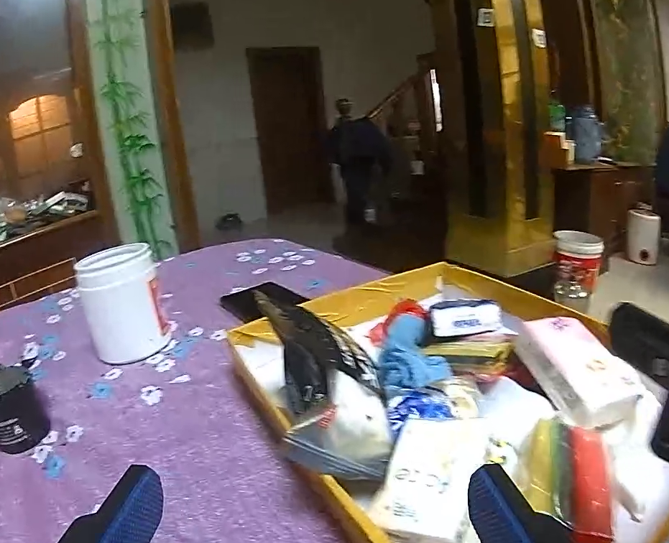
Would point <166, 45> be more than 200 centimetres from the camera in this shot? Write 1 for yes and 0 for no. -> 0
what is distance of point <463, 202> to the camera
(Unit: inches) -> 89.2 inches or so.
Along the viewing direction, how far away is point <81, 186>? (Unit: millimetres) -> 1178 millimetres or so.
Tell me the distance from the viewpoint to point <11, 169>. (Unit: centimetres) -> Close to 108.4 centimetres.
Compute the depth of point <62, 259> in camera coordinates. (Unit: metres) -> I'd estimate 1.096 metres.
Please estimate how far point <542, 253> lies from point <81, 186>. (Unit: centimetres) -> It comes to 218.6 centimetres.
